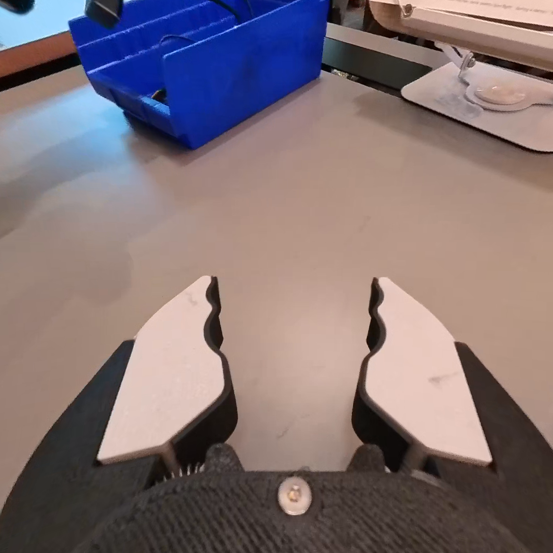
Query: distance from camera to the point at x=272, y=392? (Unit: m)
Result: about 0.200 meters
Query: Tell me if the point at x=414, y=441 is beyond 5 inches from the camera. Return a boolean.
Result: false
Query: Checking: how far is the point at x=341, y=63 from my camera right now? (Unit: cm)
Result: about 51.5 centimeters
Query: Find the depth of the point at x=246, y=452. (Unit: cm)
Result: about 17.9 centimeters
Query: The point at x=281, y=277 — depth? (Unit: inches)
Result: about 10.2 inches
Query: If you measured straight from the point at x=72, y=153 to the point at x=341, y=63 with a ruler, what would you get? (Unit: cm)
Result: about 44.6 centimeters
